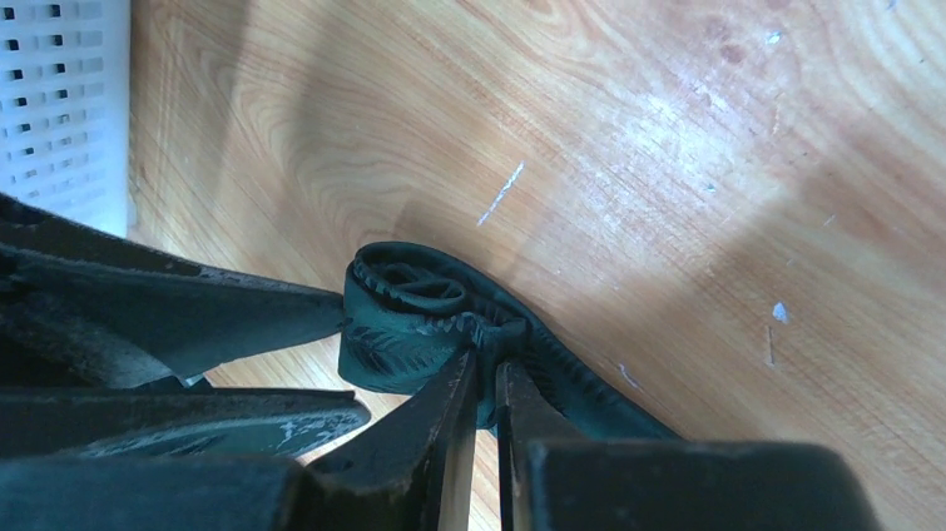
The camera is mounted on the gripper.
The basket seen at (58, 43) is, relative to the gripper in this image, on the left.
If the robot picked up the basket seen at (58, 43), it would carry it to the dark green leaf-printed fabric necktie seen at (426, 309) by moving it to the right in the frame.
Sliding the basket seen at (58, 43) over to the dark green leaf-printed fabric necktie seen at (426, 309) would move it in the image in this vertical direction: down.
